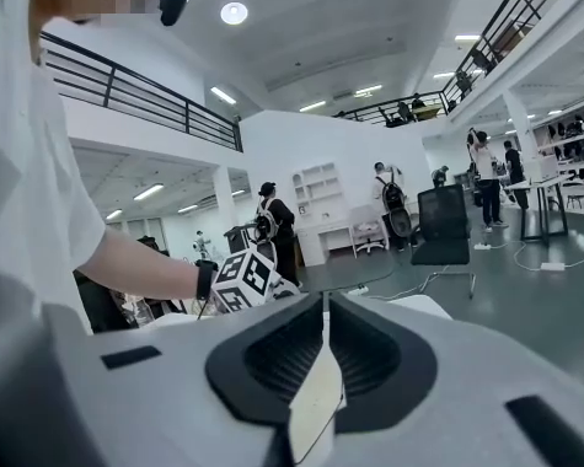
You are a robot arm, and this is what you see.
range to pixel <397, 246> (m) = 3.15
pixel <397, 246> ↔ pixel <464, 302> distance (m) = 2.03
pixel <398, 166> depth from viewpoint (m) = 3.28
